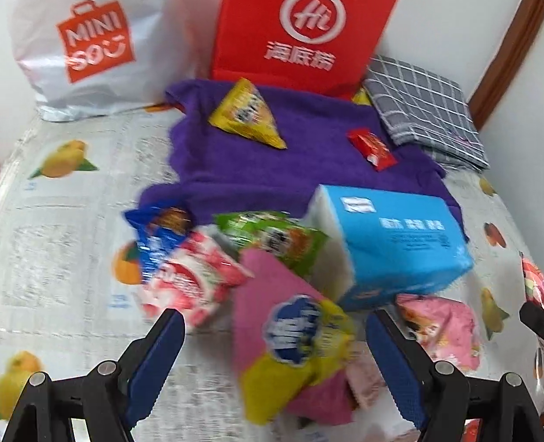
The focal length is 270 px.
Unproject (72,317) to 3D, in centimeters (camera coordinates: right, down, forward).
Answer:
(-15.0, 6.8, 15.2)

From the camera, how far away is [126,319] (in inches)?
6.53

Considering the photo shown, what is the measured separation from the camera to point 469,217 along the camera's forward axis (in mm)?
355

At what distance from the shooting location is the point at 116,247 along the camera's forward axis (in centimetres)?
19.7

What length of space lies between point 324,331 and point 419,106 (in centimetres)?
46.8

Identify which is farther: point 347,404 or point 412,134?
point 412,134

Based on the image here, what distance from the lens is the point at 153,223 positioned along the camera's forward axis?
198 mm

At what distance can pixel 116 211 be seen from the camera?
0.216 m

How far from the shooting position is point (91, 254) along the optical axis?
0.187 meters

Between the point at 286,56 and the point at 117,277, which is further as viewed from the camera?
the point at 286,56

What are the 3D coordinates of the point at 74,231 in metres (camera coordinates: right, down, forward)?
(-0.174, 0.006, 0.192)

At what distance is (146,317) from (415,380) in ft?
0.572

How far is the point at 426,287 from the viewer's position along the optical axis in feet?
0.717

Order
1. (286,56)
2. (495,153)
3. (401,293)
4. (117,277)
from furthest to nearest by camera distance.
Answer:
(495,153), (286,56), (401,293), (117,277)

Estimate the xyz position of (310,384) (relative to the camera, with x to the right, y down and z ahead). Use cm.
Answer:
(2.1, 8.9, 12.8)

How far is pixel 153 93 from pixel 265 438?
38.5 cm

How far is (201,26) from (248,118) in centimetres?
23.4

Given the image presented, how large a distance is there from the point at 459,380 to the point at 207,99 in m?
0.355

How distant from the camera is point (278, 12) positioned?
267mm

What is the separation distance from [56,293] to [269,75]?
0.362 metres

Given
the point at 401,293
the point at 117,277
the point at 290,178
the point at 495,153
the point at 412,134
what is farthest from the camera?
the point at 495,153

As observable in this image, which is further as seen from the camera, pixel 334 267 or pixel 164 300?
pixel 334 267

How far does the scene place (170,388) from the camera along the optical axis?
14.5 centimetres
